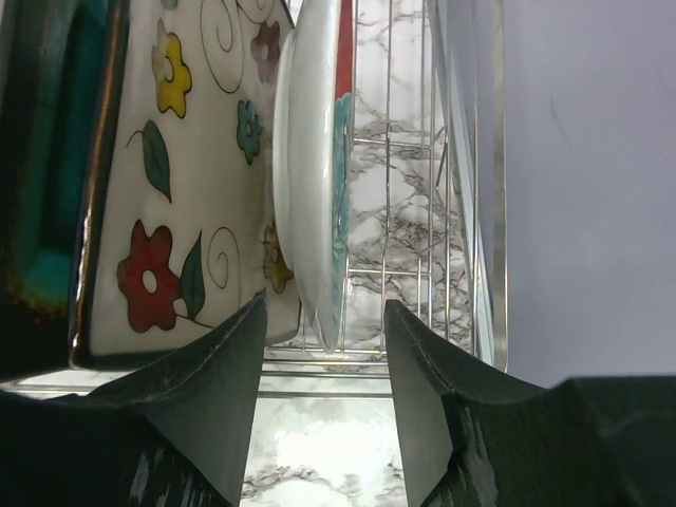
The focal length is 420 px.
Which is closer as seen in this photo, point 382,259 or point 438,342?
point 438,342

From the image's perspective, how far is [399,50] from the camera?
387mm

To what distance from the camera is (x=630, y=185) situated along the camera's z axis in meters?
0.25

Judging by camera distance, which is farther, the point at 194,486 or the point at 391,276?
the point at 391,276

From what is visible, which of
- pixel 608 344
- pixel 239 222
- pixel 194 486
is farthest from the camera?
pixel 608 344

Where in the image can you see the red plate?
(344,53)

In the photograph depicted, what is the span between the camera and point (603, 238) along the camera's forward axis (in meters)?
0.27

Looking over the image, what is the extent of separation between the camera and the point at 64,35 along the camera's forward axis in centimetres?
14.4

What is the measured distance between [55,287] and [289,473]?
0.25 metres

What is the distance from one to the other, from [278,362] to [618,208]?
0.26 m

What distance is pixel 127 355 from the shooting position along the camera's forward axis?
0.13 meters

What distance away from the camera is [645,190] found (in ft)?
0.78

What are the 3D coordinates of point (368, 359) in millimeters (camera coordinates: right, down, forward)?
(23, 86, 345)

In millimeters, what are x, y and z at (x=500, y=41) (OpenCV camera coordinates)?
(108, -145, 278)

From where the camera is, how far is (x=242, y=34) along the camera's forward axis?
222 mm

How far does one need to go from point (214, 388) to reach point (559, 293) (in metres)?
0.30

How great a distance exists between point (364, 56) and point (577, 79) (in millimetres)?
183

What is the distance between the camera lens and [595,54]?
265mm
